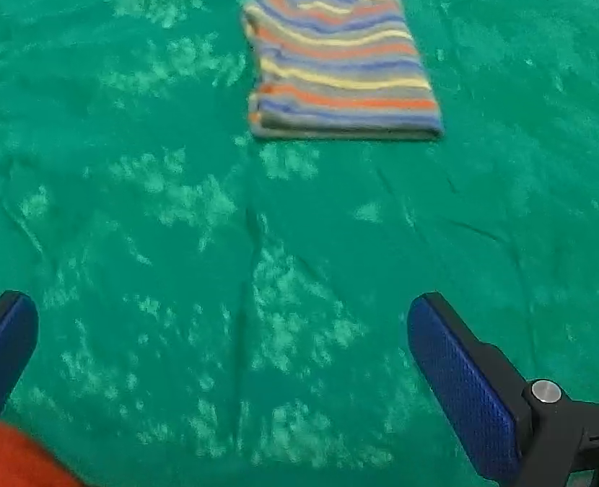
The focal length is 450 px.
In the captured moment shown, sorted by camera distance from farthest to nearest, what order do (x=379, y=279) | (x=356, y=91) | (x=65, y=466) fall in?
(x=356, y=91), (x=379, y=279), (x=65, y=466)

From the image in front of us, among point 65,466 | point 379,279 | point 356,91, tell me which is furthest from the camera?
point 356,91

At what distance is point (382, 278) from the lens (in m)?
0.336

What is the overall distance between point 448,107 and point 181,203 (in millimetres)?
283

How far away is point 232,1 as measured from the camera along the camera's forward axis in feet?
1.701

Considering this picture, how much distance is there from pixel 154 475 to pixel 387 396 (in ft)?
0.532

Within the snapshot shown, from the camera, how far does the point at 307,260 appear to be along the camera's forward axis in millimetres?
340

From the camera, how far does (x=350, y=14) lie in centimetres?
49.2

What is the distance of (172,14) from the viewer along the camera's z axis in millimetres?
502

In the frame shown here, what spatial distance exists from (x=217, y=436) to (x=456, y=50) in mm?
473

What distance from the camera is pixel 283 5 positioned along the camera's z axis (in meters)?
0.500

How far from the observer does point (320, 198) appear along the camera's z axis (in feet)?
1.219

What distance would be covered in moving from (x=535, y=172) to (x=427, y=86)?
0.141 m

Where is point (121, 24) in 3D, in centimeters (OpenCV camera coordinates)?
(-22.4, -27.8, 49.0)

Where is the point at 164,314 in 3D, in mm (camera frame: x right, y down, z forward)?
(-95, 54, 310)

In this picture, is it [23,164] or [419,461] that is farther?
[23,164]

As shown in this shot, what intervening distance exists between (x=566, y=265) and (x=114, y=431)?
1.230 ft

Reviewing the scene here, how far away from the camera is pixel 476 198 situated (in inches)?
14.78

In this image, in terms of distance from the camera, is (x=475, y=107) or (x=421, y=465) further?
(x=475, y=107)

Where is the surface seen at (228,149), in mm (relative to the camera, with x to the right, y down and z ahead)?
(-63, -84, 390)

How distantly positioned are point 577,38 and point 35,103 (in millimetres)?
726

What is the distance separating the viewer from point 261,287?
0.326 meters
